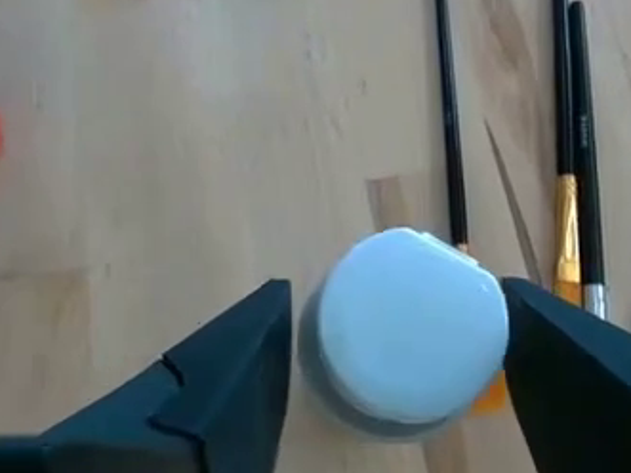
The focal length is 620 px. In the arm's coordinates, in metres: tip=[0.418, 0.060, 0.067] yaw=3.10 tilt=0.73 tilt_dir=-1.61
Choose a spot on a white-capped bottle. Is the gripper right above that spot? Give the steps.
White-capped bottle: at (407, 330)
Going straight down, the gripper lands at: (408, 311)
Offset right in the picture ≈ -0.003 m
Offset up in the picture ≈ -0.008 m
Picture right, in the arm's axes = (cos(yaw), sin(yaw)) = (cos(3.10), sin(3.10)) = (-0.999, 0.042)
Picture up, in the arm's axes = (-sin(yaw), cos(yaw)) = (-0.042, -0.999)
Move = offset right × picture right + offset up × picture up = -0.003 × (-0.999, 0.042) + (-0.008) × (-0.042, -0.999) = (0.003, 0.008) m
Target = tip + move = (0.418, 0.060) + (0.003, 0.008) = (0.421, 0.068) m
Length of the move = √(0.003² + 0.008²) = 0.009 m
Lined up (within 0.02 m)? 0.009 < 0.02, so yes
